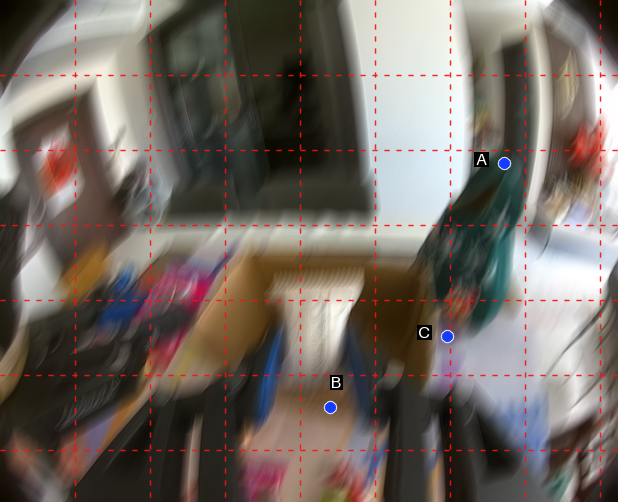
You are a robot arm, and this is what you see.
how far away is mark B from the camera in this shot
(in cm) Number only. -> 22
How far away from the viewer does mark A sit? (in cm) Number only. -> 23
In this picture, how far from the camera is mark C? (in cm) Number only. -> 32
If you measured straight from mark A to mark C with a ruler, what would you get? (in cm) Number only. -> 28
